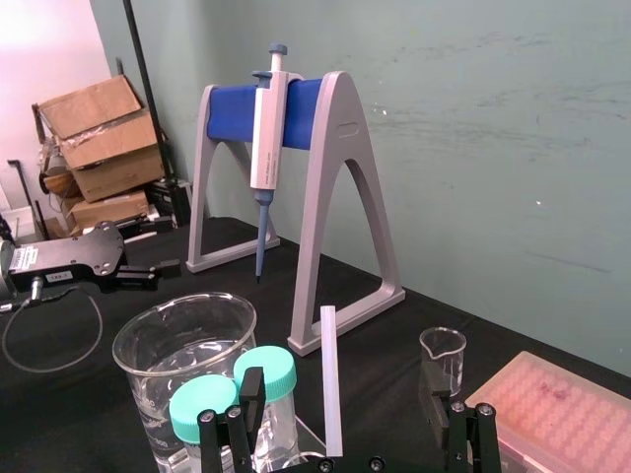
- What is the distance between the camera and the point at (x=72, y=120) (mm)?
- 1571 millimeters.
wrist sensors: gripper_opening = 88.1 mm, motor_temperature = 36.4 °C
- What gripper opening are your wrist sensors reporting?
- My gripper opening is reported as 88.1 mm.
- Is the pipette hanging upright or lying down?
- The pipette is hanging upright with its tip pointing down.
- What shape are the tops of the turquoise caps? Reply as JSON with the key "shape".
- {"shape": "round"}
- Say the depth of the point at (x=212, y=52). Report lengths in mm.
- 1254 millimeters.
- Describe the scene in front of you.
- A lab-style workspace is set up on a black surface against a pale grey-green wall, with a pipette hanging from a grey and blue stand. Nearby are glass beakers, tubes with turquoise caps, a white strip and a pink box, with gripper parts along the bottom edge. Another robot arm is on the left, and cardboard boxes are piled in the background.
